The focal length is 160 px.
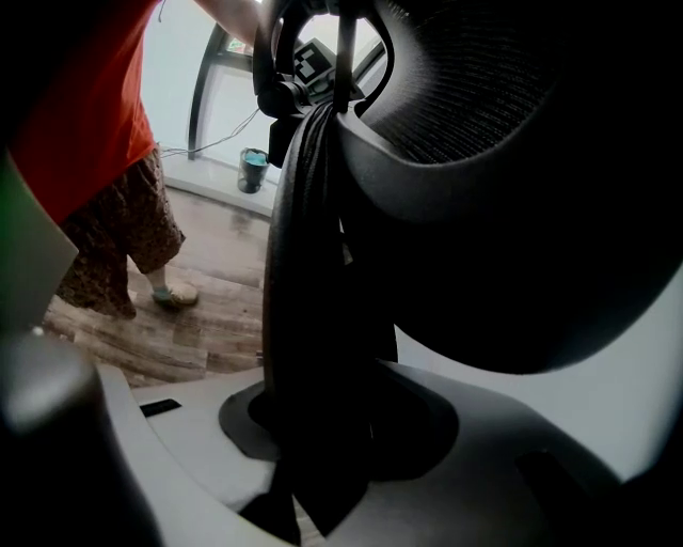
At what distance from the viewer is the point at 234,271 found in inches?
36.48

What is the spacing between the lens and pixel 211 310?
29.89 inches

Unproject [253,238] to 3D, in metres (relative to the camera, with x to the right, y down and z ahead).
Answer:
(-0.662, -0.261, 1.100)

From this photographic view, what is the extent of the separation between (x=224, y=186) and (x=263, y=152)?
0.41 meters

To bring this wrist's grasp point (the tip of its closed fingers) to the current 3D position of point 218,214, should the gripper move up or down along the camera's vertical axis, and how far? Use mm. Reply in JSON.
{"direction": "up", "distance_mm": 507}

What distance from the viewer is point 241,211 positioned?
1137 millimetres

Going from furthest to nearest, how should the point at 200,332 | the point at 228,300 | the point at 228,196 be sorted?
the point at 228,196 > the point at 228,300 > the point at 200,332

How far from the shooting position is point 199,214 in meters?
0.92

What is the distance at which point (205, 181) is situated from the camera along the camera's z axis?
3.098ft

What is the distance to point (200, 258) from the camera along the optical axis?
82.6cm

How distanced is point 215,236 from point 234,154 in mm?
802

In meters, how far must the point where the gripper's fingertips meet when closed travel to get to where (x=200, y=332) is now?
0.98

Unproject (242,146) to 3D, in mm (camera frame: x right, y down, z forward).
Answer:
(-877, -1120, 1068)

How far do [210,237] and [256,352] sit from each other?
2.676 ft

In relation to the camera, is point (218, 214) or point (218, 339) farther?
point (218, 214)

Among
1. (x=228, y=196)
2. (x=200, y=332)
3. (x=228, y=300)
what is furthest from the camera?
(x=228, y=196)

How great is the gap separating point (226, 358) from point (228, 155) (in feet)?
5.17

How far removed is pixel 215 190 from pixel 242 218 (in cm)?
32.3

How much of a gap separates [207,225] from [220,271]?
15.22 inches

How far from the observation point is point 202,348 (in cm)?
64.7

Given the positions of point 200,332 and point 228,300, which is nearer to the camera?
point 200,332

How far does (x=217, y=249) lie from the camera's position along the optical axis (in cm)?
91.3

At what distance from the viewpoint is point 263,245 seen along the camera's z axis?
112.5cm

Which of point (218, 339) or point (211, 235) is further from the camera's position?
point (211, 235)

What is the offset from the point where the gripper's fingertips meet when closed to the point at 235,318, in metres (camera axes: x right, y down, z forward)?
(-0.613, 0.209, 0.711)

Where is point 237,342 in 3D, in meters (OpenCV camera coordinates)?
(-0.587, 0.385, 0.771)
